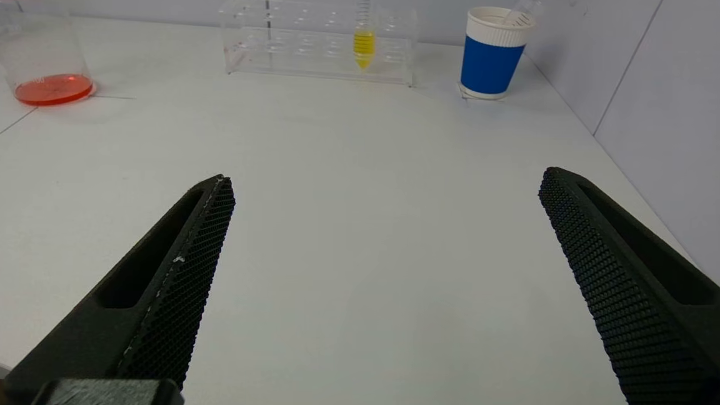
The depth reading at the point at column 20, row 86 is 40.4 cm.
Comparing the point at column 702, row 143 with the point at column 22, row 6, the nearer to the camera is the point at column 702, row 143.
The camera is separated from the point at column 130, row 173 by 33.9 cm.
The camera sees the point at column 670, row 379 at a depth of 7.0 cm.
